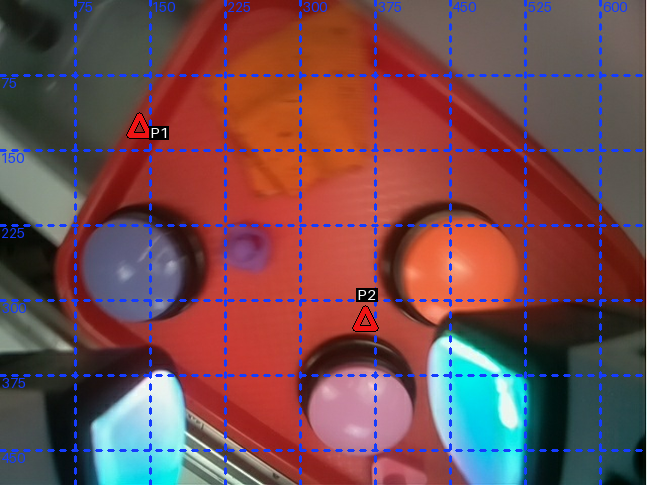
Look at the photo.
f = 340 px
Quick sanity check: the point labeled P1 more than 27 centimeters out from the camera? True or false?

false

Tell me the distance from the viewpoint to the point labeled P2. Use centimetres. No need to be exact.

24 centimeters

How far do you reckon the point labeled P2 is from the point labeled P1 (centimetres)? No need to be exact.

20 centimeters

